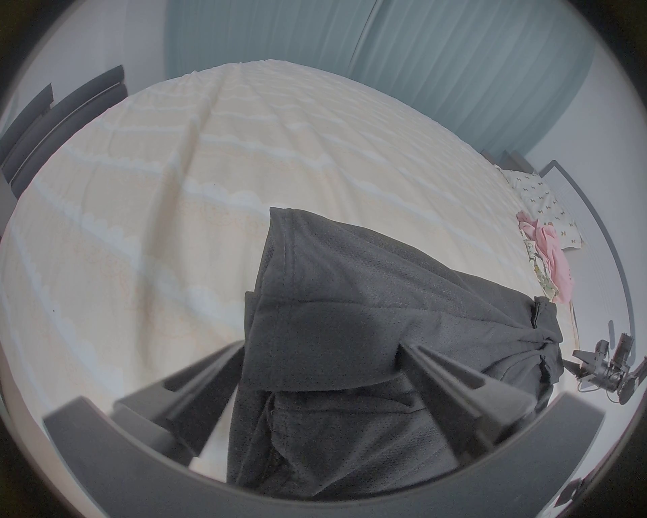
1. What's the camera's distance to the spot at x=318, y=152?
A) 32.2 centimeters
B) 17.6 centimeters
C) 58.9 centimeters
B)
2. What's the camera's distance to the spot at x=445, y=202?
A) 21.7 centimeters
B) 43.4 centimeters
A)
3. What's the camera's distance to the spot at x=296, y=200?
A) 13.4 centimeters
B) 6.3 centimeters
A)
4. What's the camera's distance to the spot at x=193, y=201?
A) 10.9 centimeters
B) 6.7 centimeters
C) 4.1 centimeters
A)
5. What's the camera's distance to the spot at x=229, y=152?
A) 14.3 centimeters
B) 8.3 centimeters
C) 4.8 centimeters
A)
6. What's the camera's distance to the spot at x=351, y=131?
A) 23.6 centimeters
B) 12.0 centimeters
A)
